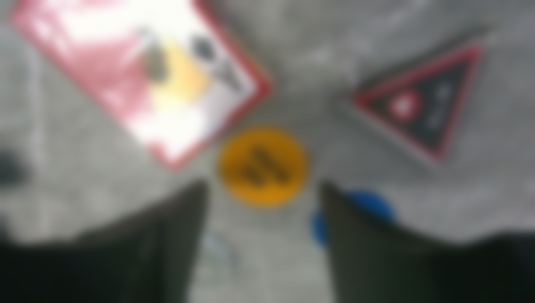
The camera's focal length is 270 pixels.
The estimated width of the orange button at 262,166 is 4.9 cm.
